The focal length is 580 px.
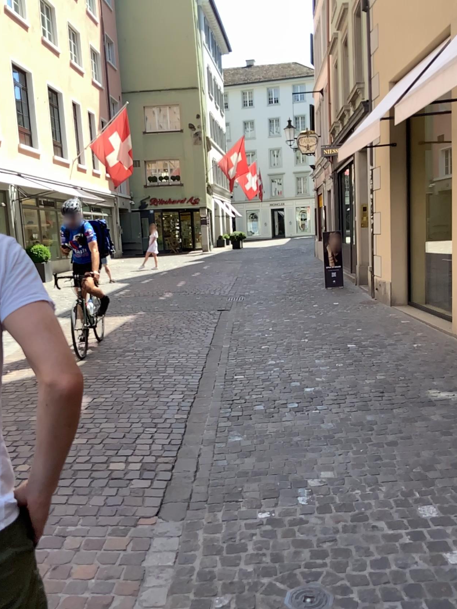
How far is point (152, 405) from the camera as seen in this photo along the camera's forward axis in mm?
4806

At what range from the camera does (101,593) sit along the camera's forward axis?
2.43 metres

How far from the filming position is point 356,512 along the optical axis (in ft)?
9.59

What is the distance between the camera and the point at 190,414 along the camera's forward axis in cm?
462

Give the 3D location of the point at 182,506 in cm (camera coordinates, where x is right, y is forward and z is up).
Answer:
(-25, 315, -110)

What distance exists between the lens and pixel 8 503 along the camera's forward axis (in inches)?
43.5

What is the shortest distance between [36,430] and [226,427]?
11.2 ft

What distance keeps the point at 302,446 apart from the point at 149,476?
40.5 inches

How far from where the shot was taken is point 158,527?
2936 millimetres

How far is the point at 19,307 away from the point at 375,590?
6.41ft

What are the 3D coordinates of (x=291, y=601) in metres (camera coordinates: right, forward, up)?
(0.25, 2.28, -1.18)

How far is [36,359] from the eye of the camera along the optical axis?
1002 millimetres

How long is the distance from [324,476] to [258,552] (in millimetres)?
860

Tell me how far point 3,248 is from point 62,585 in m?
1.96

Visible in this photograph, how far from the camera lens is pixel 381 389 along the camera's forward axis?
4.90 metres

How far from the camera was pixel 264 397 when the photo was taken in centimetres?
491

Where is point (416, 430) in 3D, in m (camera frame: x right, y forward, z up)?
(1.30, 3.96, -0.87)

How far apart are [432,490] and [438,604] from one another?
0.96m
